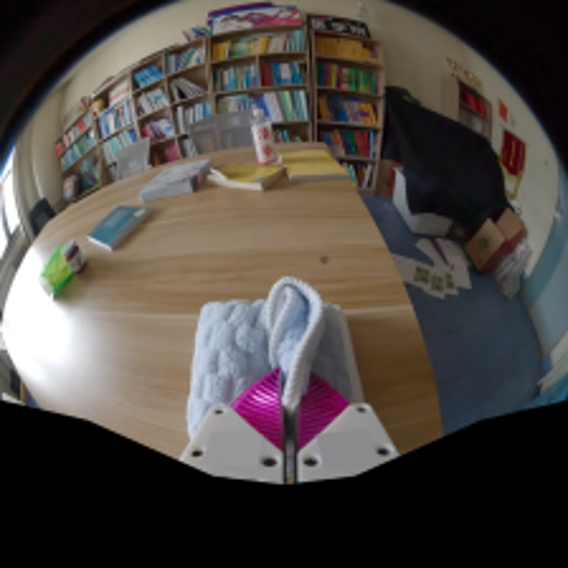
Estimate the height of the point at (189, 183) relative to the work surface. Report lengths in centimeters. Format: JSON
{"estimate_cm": 3.4}
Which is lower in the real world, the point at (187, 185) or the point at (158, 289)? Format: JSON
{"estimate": "point at (158, 289)"}
